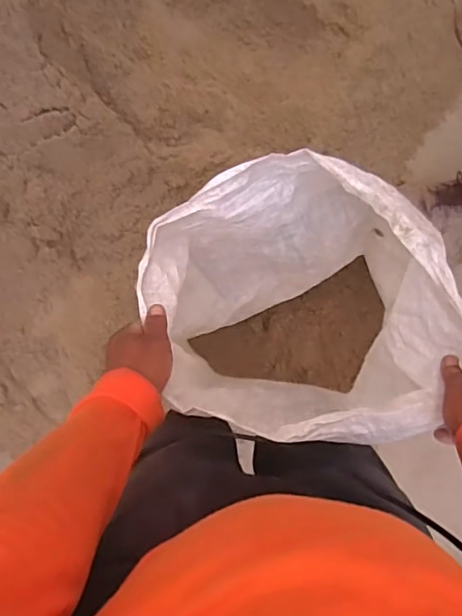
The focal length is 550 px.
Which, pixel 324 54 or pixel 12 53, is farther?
pixel 324 54

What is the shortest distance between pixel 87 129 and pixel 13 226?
230mm

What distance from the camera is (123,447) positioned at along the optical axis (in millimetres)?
499

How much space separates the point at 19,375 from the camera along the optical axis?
3.891 ft

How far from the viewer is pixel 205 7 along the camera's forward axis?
111.6cm

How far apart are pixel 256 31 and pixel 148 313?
82.3cm

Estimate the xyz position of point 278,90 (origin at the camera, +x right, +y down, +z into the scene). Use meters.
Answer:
(0.105, -0.482, 1.187)

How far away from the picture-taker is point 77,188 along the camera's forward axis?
1.064 metres

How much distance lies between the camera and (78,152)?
1019 millimetres

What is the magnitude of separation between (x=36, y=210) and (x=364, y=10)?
2.513 ft

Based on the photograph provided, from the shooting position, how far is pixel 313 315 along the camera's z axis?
3.523 feet

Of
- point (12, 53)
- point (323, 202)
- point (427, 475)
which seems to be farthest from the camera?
point (427, 475)

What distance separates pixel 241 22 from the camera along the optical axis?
1150mm

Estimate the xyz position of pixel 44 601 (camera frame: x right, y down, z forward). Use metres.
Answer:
(-0.109, 0.170, 0.342)

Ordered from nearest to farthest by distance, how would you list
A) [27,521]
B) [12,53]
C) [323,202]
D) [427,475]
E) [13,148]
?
1. [27,521]
2. [323,202]
3. [12,53]
4. [13,148]
5. [427,475]

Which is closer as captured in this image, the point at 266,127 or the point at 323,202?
the point at 323,202

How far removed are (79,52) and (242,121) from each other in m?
0.335

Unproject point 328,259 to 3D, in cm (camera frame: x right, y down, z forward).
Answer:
(15.2, -7.6, 86.0)

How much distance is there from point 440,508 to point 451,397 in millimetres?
801

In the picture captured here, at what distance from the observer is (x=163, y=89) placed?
41.01 inches

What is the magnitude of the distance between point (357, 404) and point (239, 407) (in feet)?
0.932

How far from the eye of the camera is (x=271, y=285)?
2.939ft

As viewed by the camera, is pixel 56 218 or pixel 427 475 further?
pixel 427 475
